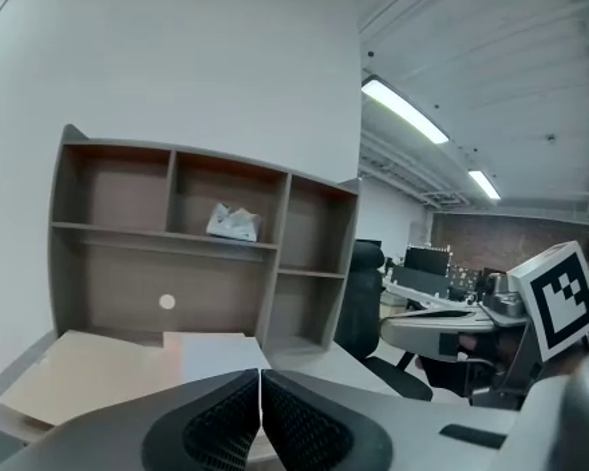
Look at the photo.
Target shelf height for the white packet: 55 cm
Could you estimate how far the sheet seen at x=213, y=355 is from the camera? Answer in a sentence. The range from the camera to the sheet seen at x=213, y=355 is 41.7 centimeters.
Let me know the depth of the surface at x=288, y=378. Answer in a sentence. The surface at x=288, y=378 lies at roughly 8.6 centimeters from the camera.
Tell me the distance between the camera and the surface at x=408, y=406. Answer in a sentence. Looking through the camera, the surface at x=408, y=406 is about 4.9 centimeters away.
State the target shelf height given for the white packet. The target shelf height for the white packet is 55 cm.
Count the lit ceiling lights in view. Two
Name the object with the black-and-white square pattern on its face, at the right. A fiducial marker cube
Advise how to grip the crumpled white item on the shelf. Pinch it gently from the top
Tell me the distance between the camera and the spot seen at x=91, y=372. Answer in a sentence. The distance between the camera and the spot seen at x=91, y=372 comes out to 23.5 centimeters.
